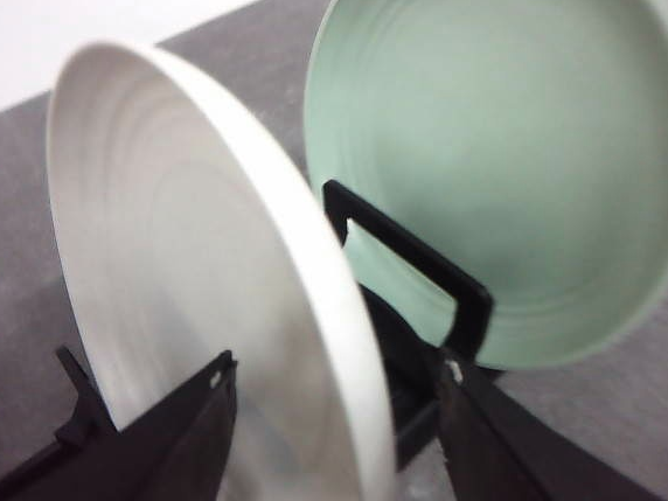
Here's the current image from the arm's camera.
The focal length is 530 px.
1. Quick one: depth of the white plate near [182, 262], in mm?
205 millimetres.
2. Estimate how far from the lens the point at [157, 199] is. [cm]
20.3 centimetres.
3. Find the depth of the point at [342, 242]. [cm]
30.1 centimetres.
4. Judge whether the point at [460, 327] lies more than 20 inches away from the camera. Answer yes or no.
No.
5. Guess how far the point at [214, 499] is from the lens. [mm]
110 millimetres.
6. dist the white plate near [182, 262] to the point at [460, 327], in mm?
125 millimetres.
